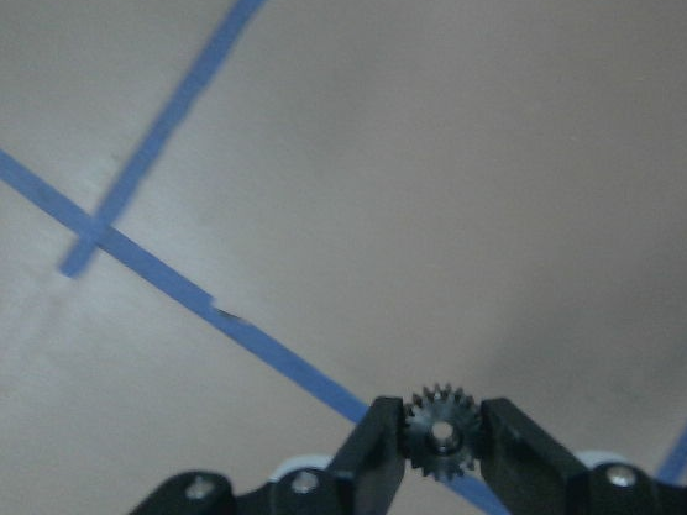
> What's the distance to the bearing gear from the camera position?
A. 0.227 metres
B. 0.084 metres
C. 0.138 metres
C. 0.138 metres
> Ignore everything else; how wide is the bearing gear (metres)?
0.017 metres
